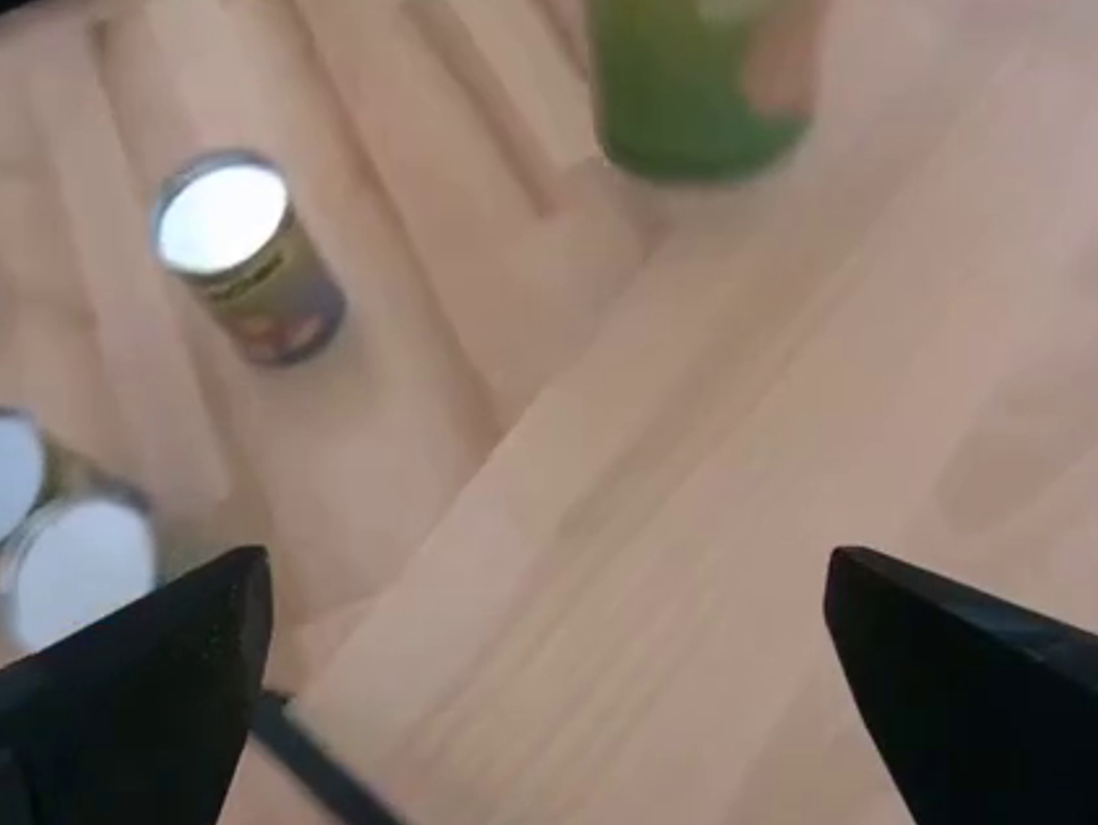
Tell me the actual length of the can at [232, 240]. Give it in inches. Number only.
4.3
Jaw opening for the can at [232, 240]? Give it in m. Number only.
0.058
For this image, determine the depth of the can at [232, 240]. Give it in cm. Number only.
37.7
